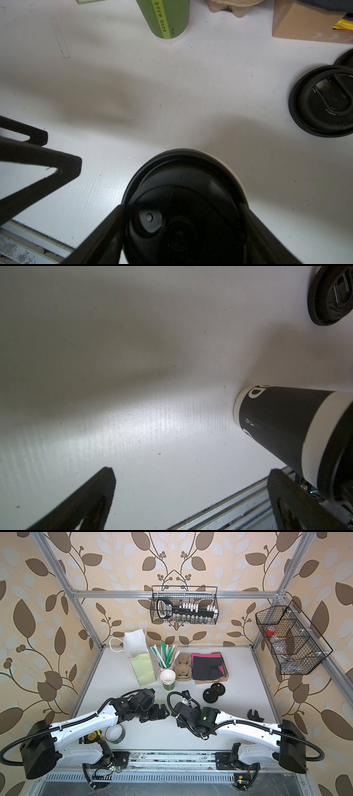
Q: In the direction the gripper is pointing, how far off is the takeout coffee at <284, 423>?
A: 2.0in
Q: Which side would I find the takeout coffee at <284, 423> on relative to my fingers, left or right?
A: right
